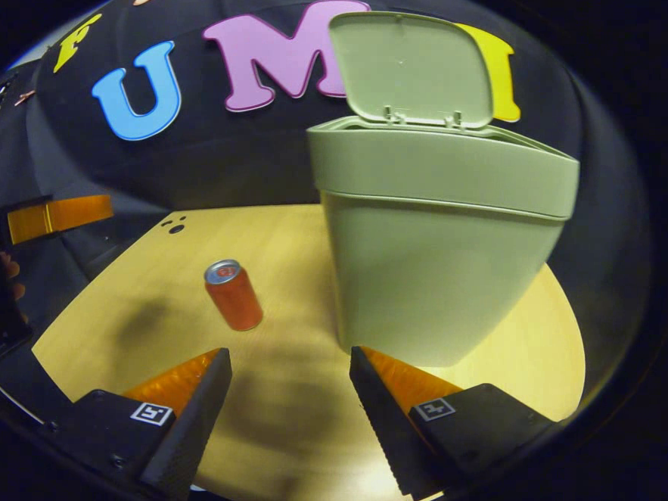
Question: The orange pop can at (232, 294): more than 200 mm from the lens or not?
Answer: Yes.

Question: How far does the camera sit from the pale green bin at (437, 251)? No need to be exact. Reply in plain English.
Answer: Seen from the camera, the pale green bin at (437, 251) lies at a depth of 153 mm.

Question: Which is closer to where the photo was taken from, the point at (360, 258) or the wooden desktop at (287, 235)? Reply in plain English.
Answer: Looking at the point at (360, 258) and the wooden desktop at (287, 235), what sits nearer the lens is the point at (360, 258).

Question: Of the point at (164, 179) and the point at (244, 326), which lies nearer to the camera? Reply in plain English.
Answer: Of the point at (164, 179) and the point at (244, 326), the shallower in depth is the point at (244, 326).

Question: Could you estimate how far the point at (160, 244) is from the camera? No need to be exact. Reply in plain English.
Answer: The camera depth at the point at (160, 244) is 584 mm.

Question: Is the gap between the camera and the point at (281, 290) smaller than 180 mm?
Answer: No.

